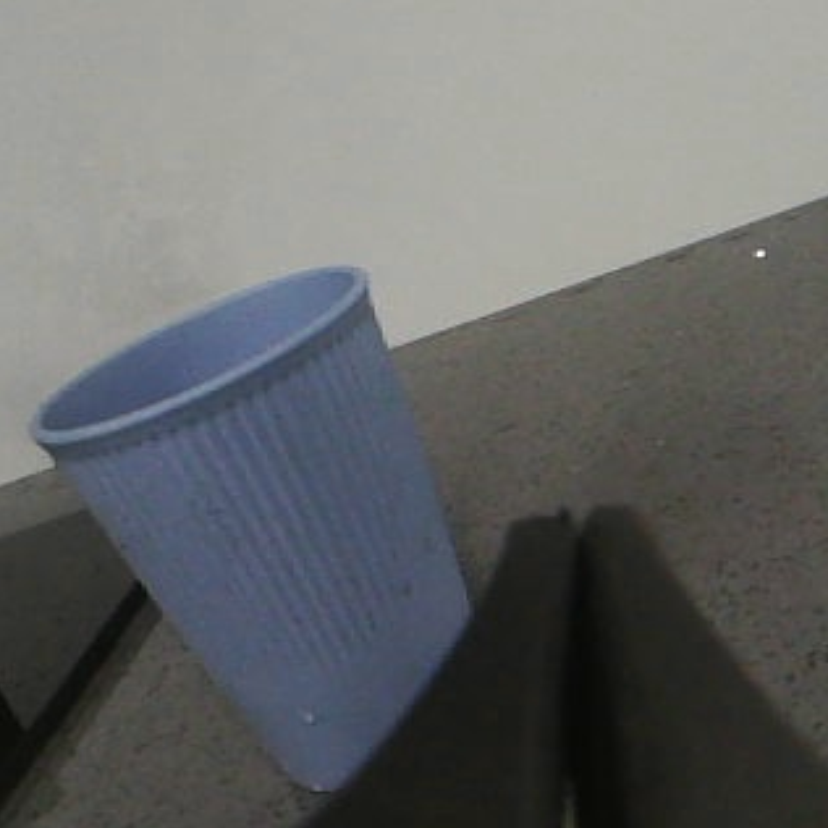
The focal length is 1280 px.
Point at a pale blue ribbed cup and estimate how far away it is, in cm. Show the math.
Position in the image: (242, 444)
Edges: (167, 612), (415, 429)
Apparent size = √((415 − 167)² + (612 − 429)²) = 308 px
Real size ≈ 6.8 cm
Depth = focal length × real size ÷ apparent size = 1280 × 6.8 ÷ 308 = 28.3 cm
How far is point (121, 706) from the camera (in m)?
0.39
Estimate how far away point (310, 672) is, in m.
0.29
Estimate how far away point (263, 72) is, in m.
0.60
